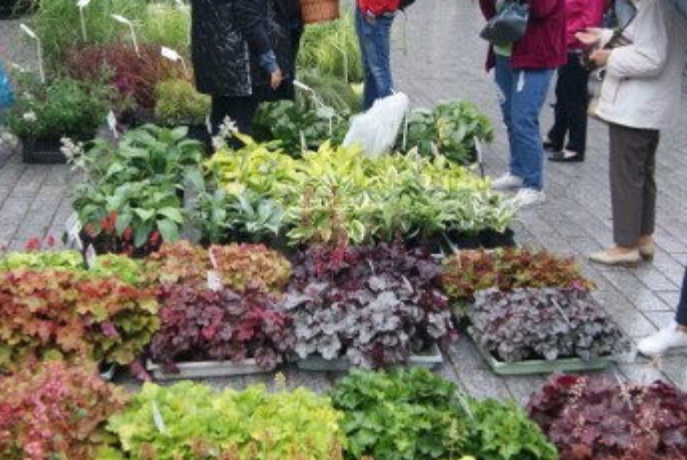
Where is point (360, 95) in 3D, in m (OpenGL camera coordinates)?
(0.15, 1.24, -9.47)

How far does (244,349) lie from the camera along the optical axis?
460cm

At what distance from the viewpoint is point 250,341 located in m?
4.66

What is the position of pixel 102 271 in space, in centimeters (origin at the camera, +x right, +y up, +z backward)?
(-117, -20, -493)

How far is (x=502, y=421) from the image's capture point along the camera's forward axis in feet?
12.5

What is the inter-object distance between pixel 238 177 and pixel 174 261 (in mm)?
1351

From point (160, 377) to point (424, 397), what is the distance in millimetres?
1243

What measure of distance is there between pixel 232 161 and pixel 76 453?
3.19 m

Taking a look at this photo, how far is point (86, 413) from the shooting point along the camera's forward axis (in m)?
3.65

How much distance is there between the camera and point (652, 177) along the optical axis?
19.6 ft

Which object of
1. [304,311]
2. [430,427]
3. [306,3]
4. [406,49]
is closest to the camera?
[430,427]

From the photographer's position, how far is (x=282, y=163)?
21.3 ft

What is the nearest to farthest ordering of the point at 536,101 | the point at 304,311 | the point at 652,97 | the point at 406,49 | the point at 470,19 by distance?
the point at 304,311, the point at 652,97, the point at 536,101, the point at 406,49, the point at 470,19

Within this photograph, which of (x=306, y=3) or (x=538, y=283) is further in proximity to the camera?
(x=306, y=3)

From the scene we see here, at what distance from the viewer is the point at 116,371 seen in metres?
4.58

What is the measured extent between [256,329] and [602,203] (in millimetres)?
3628

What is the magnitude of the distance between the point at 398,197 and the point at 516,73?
1.70 m

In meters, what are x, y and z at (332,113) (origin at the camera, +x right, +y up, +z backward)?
(-0.08, 0.86, -7.56)

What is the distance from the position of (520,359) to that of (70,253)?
232cm

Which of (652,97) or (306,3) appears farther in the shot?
(306,3)

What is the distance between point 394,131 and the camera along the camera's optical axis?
700 cm

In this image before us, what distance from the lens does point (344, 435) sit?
3751 millimetres

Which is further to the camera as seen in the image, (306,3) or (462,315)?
(306,3)
